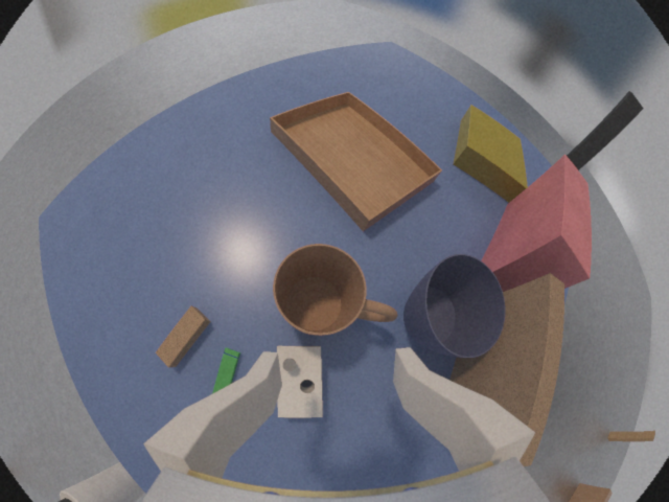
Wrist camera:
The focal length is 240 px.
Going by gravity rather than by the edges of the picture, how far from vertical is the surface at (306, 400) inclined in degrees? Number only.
90
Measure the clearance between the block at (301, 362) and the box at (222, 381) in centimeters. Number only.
4.2
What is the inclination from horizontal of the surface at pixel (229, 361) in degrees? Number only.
1
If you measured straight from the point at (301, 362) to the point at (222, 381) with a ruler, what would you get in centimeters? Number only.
9.2
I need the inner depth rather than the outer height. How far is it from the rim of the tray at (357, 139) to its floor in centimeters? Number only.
2.7
